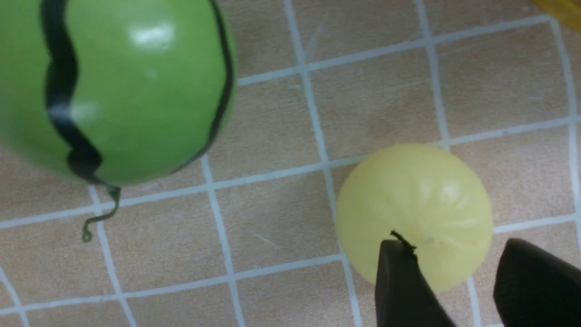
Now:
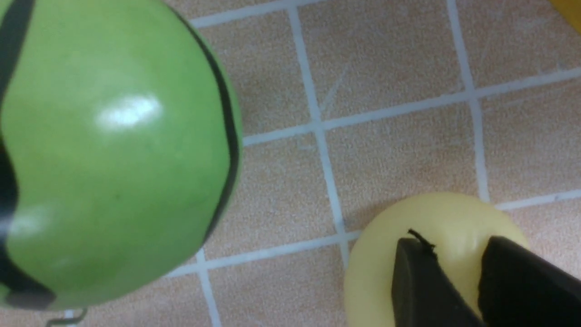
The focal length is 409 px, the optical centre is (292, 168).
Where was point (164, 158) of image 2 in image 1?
[178, 59]
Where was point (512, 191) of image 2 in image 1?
[465, 123]
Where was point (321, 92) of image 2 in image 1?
[306, 41]
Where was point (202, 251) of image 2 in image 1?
[210, 174]
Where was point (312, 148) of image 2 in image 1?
[299, 88]
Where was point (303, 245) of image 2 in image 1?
[292, 169]
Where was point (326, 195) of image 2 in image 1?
[310, 127]
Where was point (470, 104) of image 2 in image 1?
[427, 49]
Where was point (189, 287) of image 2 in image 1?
[200, 204]
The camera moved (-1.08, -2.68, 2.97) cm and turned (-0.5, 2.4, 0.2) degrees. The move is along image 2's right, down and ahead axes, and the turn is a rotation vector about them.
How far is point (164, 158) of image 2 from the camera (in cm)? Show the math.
Match in image 1: (178, 59)
Lens distortion: small
Corrected for the turn = (178, 59) rotated by (0.5, -2.4, -0.2) degrees = (159, 54)
Shift in y = 54 - 158 = -104 px
Pixels from centre = 54 - 168 = -114 px
Depth = (focal length * move down - pixels from centre * move ahead) / shift = (409 * (-2.68) - (-114) * 2.97) / (-104) = (-1096.12 - (-338.58)) / (-104) = -757.54 / (-104) = 7.3 cm
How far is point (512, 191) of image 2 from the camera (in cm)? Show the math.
Match in image 1: (465, 123)
Lens distortion: small
Corrected for the turn = (465, 123) rotated by (0.5, -2.4, -0.2) degrees = (445, 120)
Shift in y = 120 - 191 = -71 px
Pixels from centre = 120 - 168 = -48 px
Depth = (focal length * move down - pixels from centre * move ahead) / shift = (409 * (-2.68) - (-48) * 2.97) / (-71) = (-1096.12 - (-142.56)) / (-71) = -953.56 / (-71) = 13.4 cm
